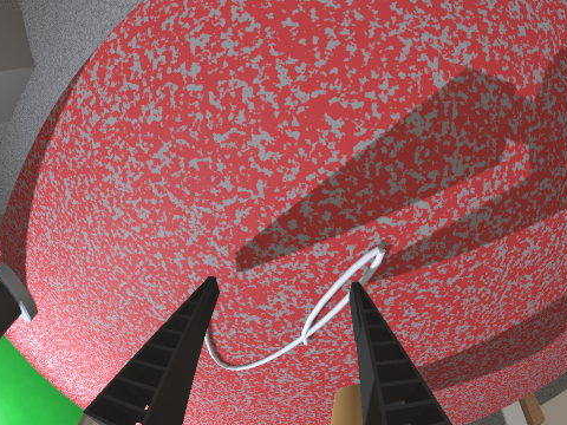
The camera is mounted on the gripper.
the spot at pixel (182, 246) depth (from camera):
13.0 centimeters.
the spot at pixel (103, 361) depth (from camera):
23.8 centimeters.
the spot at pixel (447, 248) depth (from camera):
11.0 centimeters.
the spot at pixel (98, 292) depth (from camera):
16.6 centimeters.
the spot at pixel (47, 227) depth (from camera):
14.7 centimeters.
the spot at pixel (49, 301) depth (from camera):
20.3 centimeters.
